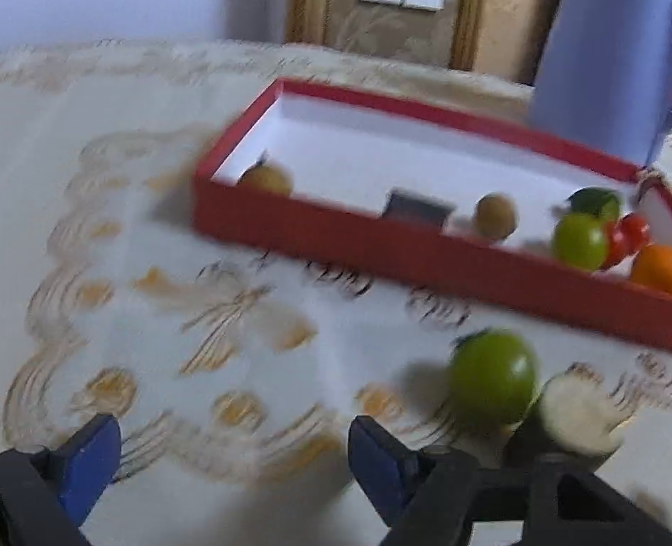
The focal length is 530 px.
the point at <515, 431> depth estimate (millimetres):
177
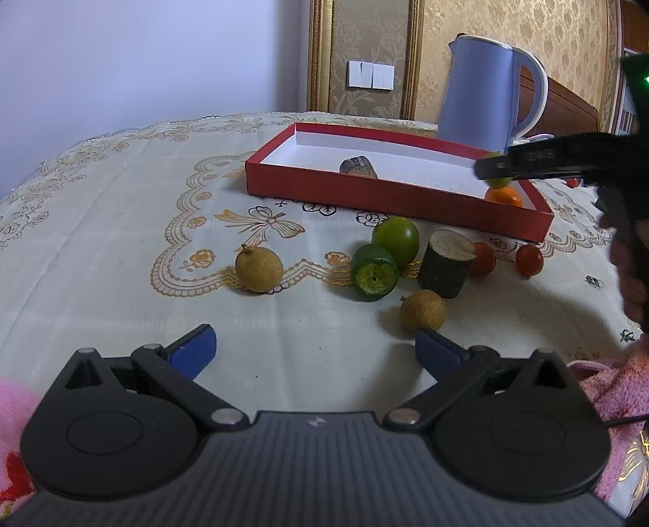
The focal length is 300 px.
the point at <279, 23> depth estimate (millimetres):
736
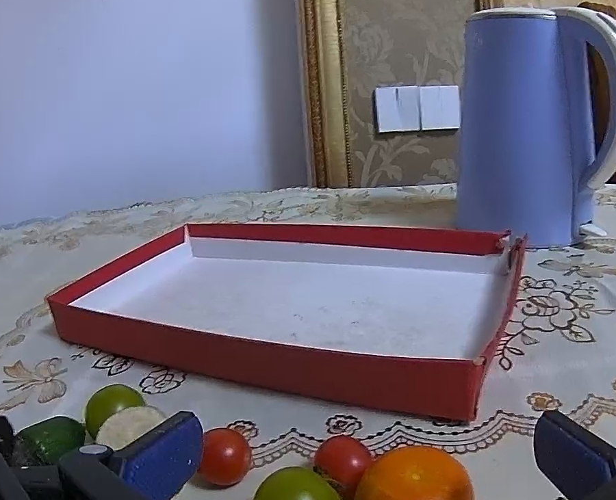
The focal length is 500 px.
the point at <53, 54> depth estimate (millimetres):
946
